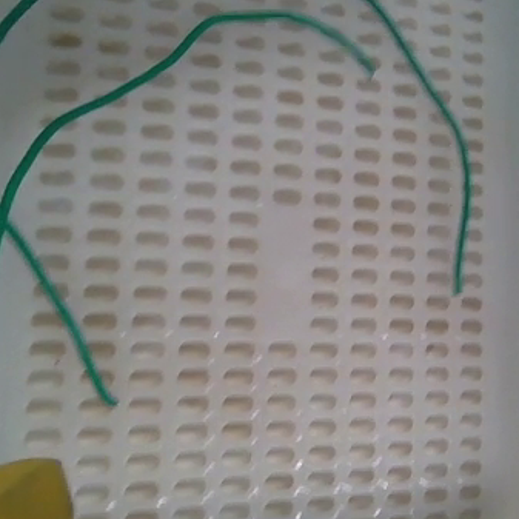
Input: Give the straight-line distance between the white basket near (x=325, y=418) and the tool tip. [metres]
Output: ~0.133 metres
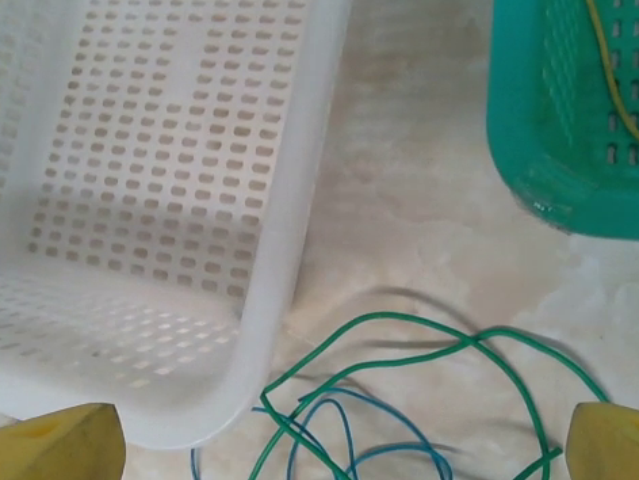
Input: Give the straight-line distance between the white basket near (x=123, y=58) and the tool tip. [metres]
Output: ~0.302 metres
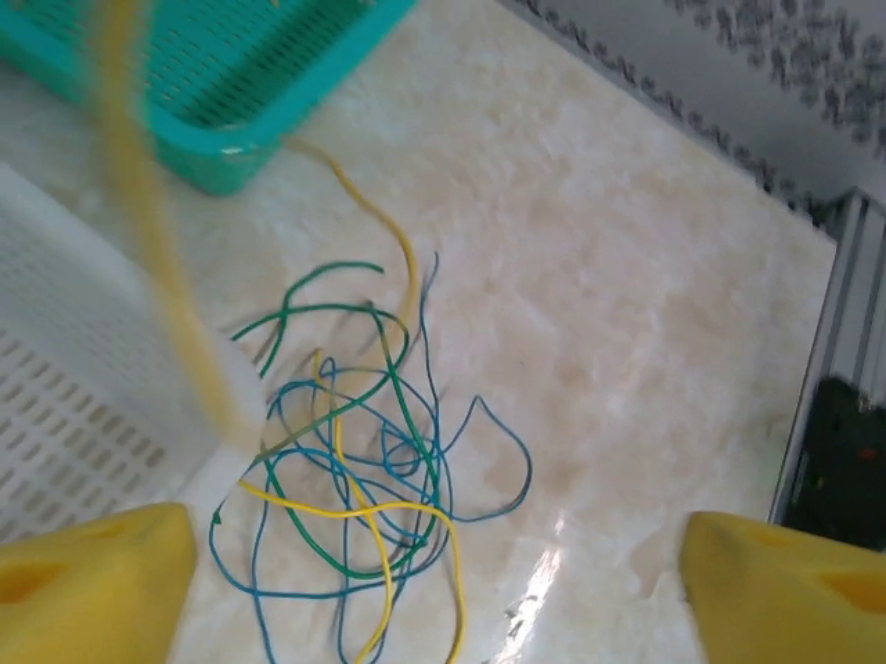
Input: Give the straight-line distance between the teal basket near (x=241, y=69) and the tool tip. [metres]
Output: ~0.384 metres
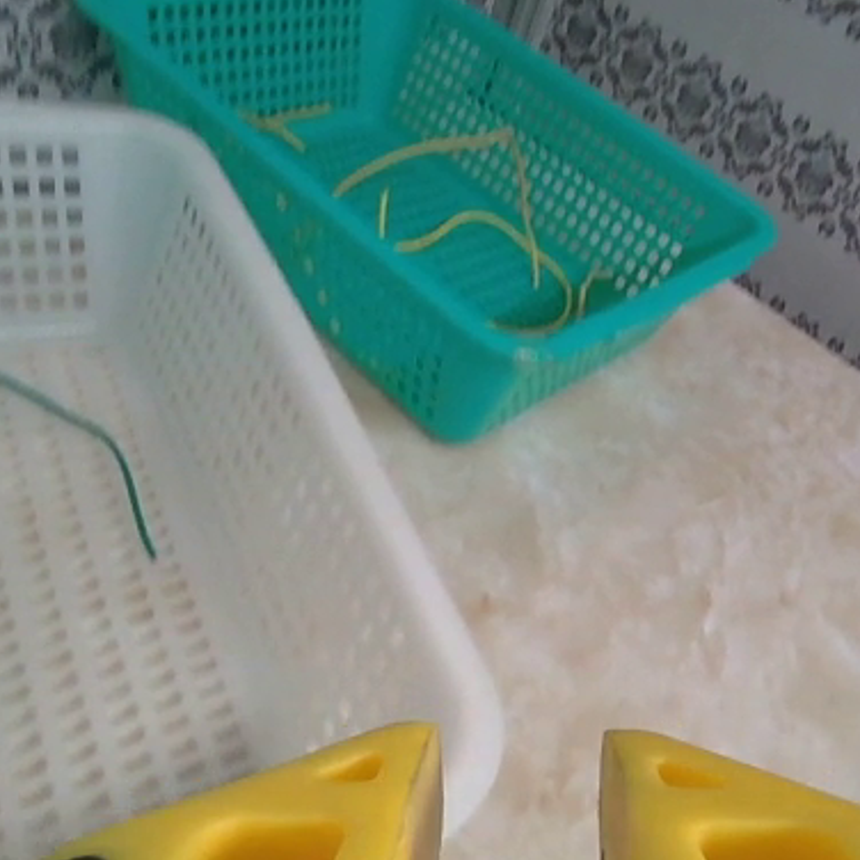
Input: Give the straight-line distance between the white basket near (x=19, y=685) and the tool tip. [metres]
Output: ~0.288 metres
